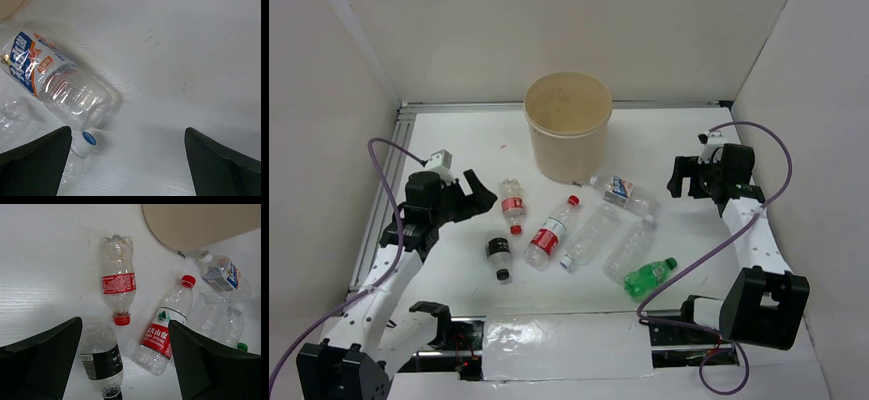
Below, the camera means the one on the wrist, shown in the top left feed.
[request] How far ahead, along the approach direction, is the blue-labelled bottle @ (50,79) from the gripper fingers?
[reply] Approximately 95 millimetres.
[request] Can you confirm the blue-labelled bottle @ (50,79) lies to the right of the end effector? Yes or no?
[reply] No.
